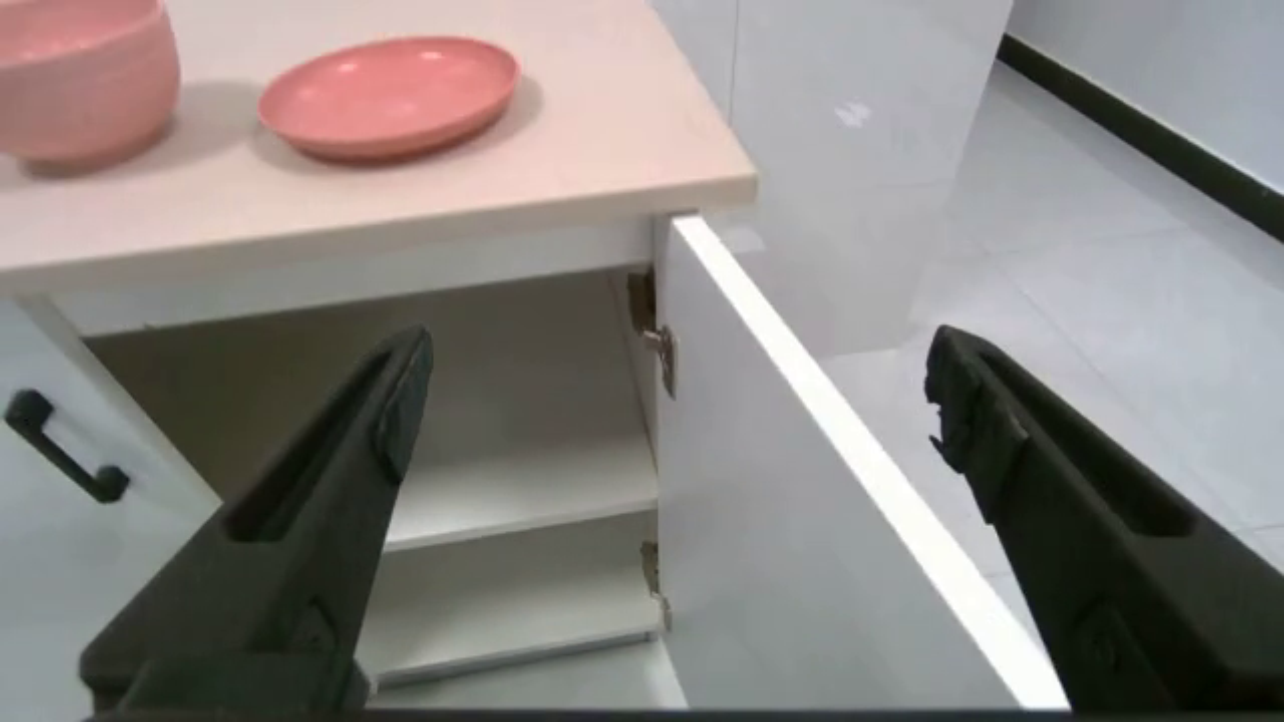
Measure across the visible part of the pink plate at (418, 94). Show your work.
Real size ≈ 16.2 cm
Edge pixels: (262, 120), (517, 78)
Apparent size = √((517 − 262)² + (120 − 78)²) = 258 px
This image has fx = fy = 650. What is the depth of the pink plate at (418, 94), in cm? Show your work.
Depth = focal length × real size ÷ apparent size = 650 × 16.2 ÷ 258 = 40.8 cm
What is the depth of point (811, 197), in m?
1.114
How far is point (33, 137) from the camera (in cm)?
36.1
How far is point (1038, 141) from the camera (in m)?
1.706
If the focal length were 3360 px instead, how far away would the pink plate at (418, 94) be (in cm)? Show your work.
Depth = focal length × real size ÷ apparent size = 3360 × 16.2 ÷ 258 = 211.0 cm
